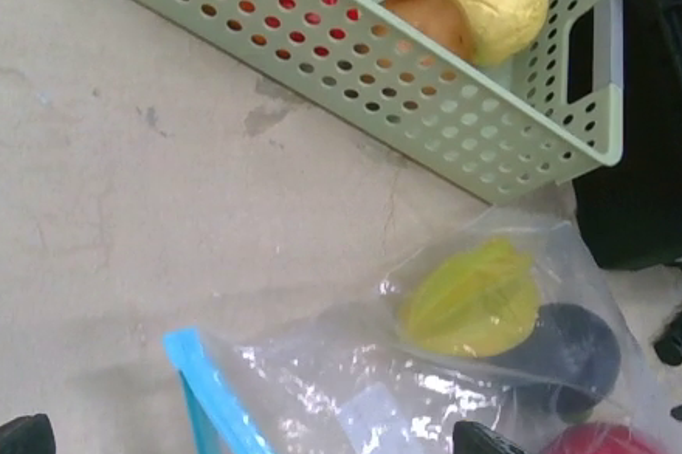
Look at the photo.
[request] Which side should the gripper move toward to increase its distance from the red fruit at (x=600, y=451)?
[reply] Left.
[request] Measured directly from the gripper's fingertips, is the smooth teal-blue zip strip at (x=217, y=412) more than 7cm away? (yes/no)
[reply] Yes.
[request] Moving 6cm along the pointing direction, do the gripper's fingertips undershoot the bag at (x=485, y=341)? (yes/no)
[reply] Yes.
